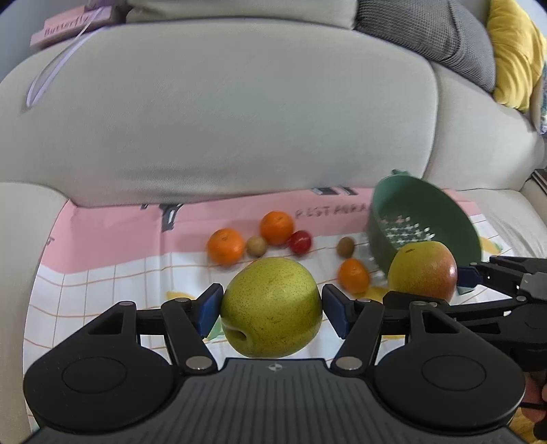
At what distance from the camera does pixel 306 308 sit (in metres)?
0.125

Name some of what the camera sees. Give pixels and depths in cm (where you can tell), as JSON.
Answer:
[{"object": "grey cushion", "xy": [427, 30]}, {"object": "big yellow-green pear", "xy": [271, 309], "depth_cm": 11.9}, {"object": "orange-red fruit", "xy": [424, 271], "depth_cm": 16.2}]

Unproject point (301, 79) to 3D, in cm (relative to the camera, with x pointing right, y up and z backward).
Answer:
(3.8, 23.2, -35.3)

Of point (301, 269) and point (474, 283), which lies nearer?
point (301, 269)

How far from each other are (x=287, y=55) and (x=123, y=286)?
0.408 m

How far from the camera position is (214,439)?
3.5cm

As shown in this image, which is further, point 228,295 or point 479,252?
point 479,252

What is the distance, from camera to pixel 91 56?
0.249 m

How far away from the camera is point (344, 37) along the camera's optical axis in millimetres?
351

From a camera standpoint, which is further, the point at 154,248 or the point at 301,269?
the point at 154,248

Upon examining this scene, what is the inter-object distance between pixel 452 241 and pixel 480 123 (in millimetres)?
419

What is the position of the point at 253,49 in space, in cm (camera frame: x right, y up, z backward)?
(-3.5, 26.8, -31.8)

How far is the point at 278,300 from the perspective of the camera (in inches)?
4.79

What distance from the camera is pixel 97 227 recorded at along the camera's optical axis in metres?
0.336

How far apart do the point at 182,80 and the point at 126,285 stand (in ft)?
0.969

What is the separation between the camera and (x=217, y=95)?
0.334 meters

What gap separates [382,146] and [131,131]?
44.2 cm

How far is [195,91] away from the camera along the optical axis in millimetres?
323
